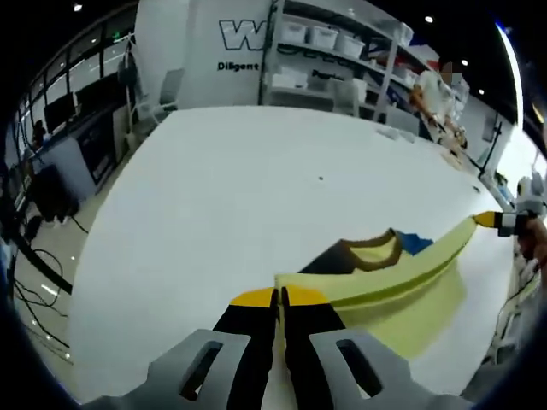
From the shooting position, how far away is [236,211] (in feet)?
0.938

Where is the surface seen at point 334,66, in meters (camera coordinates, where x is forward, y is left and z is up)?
(1.988, -0.832, 2.023)

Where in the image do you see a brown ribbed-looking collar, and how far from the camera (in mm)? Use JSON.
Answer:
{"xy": [369, 249], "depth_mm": 253}

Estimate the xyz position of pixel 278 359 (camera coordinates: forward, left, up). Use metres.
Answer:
(0.136, -0.001, -0.158)

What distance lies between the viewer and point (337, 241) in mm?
265

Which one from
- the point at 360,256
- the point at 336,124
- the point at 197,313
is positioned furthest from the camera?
the point at 336,124

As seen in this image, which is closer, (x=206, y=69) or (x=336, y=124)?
(x=336, y=124)

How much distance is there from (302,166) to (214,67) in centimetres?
224.8

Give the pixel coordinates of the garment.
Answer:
(385,286)

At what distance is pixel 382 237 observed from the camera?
0.897 feet

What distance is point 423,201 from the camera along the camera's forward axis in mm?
386

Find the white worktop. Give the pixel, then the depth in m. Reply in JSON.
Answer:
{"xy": [256, 196], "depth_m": 0.316}

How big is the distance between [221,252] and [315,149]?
37.9cm

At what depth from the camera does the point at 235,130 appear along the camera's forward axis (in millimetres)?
525

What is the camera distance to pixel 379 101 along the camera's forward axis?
6.072ft

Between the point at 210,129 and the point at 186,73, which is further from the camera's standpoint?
the point at 186,73

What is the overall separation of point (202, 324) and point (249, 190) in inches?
9.25

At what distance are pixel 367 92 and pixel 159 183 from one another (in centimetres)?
306.5

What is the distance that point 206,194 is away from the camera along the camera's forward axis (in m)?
0.306

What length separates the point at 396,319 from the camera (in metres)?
0.159
